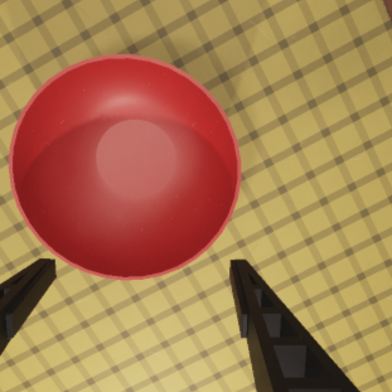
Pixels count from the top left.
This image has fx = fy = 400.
Operator: How far away from the viewer does the bowl at [125, 167] sit?
Options: 111mm | 379mm | 700mm | 205mm
Robot: 379mm
Operator: Could you estimate how far pixel [366, 89] is from the camera?
Options: 1393mm | 365mm | 713mm | 187mm
Robot: 365mm
Operator: How long would a straight line from the bowl at [125, 167] to pixel [208, 21] be?
Options: 224mm | 153mm
Robot: 153mm
